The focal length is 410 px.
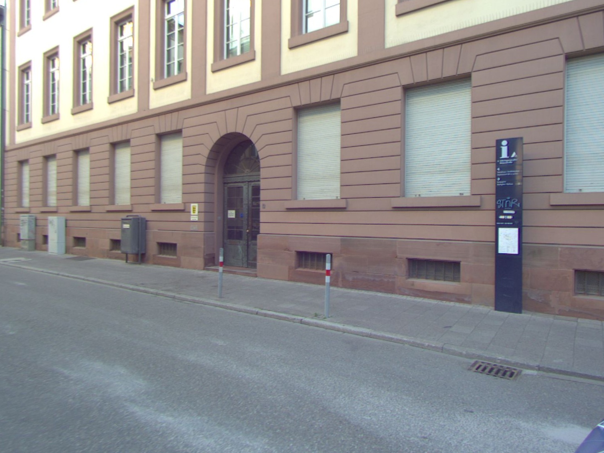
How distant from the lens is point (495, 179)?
296 inches

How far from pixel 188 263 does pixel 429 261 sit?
6.95m

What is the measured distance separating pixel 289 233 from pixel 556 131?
5.62 metres

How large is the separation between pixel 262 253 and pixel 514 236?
5621mm

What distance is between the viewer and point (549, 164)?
706 centimetres

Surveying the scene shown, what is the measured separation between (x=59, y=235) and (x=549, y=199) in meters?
16.4

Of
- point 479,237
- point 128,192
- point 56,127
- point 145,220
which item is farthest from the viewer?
point 56,127

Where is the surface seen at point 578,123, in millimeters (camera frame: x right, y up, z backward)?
(4484, 1609, -7015)

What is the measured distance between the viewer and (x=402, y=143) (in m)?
8.45

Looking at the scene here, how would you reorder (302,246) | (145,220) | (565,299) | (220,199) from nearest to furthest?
(565,299) < (302,246) < (220,199) < (145,220)

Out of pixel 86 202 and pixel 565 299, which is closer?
pixel 565 299

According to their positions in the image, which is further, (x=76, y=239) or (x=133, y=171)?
(x=76, y=239)

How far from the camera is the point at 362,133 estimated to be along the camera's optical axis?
8.90 metres

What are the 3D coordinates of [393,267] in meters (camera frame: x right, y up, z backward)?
(1.83, -0.80, -8.51)

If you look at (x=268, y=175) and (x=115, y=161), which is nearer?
(x=268, y=175)

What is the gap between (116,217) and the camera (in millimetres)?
14277

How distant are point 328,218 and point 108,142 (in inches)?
375

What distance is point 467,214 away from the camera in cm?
780

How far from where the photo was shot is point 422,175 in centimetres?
847

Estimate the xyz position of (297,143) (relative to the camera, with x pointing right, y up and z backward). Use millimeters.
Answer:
(-121, 1942, -10044)

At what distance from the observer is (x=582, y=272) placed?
698 centimetres

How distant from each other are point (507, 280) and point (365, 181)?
325 centimetres

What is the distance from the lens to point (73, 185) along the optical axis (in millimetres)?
16050
